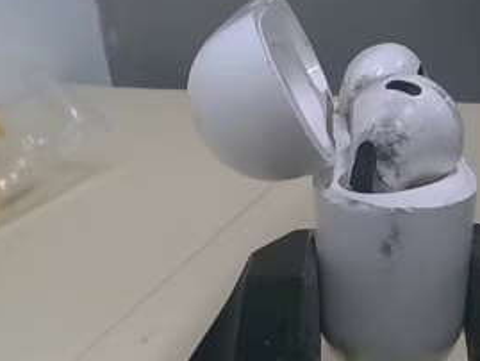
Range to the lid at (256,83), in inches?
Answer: 3.2 inches
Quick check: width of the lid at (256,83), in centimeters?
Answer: 1.7 centimeters
